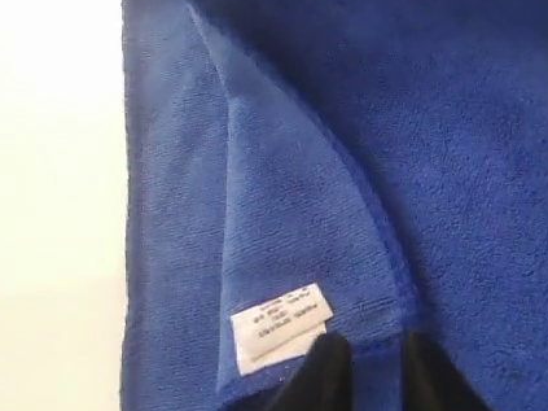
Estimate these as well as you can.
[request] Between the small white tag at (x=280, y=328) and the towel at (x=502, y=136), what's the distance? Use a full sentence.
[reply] The direct distance between the small white tag at (x=280, y=328) and the towel at (x=502, y=136) works out to 0.082 meters.
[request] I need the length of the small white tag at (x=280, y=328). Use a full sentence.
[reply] Along its longest axis, the small white tag at (x=280, y=328) measures 0.028 meters.
